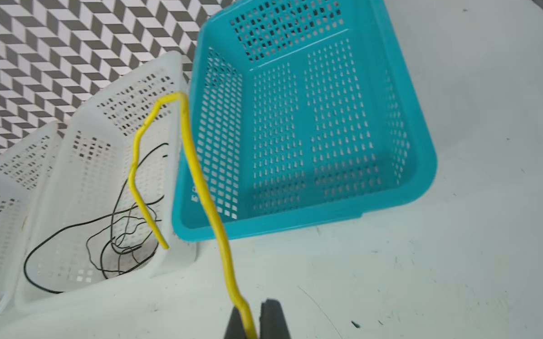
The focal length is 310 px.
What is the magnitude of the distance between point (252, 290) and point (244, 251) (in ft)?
0.152

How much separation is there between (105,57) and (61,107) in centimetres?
15.1

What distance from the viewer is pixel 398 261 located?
1.078ft

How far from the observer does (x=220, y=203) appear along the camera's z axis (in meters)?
0.399

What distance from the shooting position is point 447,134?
0.363m

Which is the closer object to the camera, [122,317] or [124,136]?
[122,317]

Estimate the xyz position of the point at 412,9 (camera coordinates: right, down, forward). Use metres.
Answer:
(0.213, -0.230, 0.467)

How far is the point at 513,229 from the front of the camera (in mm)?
301

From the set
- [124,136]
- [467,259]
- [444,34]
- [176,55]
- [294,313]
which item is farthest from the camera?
[124,136]

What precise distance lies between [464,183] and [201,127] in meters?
0.307

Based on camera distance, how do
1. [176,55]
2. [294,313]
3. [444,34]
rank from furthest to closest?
[176,55]
[444,34]
[294,313]

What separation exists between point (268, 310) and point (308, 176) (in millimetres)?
326

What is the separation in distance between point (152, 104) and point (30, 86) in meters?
0.215

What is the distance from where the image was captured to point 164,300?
436mm

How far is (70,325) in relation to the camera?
49.4 centimetres

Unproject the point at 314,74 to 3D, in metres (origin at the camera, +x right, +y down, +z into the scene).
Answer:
(0.067, -0.141, 0.472)

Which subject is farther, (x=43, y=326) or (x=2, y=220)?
(x=2, y=220)

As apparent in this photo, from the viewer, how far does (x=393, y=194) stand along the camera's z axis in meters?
0.254

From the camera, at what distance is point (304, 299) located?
0.355 meters

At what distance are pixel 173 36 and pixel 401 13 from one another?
1.188 feet

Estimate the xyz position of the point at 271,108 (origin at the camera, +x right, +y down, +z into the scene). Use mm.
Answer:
(-1, -93, 486)

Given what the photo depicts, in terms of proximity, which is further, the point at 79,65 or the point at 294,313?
the point at 79,65

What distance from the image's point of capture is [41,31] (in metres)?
0.421
